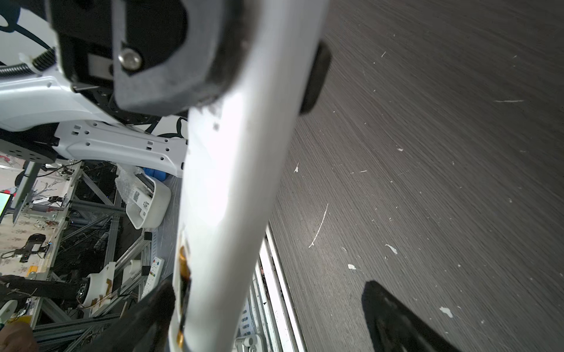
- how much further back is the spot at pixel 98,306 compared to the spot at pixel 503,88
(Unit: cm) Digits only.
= 51.3
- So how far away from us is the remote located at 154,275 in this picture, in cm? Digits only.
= 60.5
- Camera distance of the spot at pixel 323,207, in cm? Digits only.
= 34.6
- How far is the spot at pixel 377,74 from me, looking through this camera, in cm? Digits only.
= 35.0
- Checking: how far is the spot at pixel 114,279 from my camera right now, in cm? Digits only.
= 79.3
